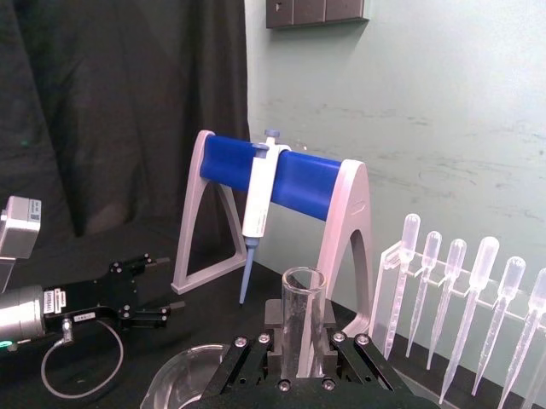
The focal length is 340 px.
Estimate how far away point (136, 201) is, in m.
0.84
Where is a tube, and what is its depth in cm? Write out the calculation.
Location: (304, 283)
Edges: (283, 322), (323, 323)
Span in the image = sqrt((323 - 283)^2 + (323 - 322)^2) = 40 px
Actual span: about 1.7 cm
Depth = focal length * actual span / span in the image = 340 * 1.7 / 40 = 14.4 cm
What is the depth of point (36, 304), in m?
0.35
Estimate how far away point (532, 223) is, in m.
0.59
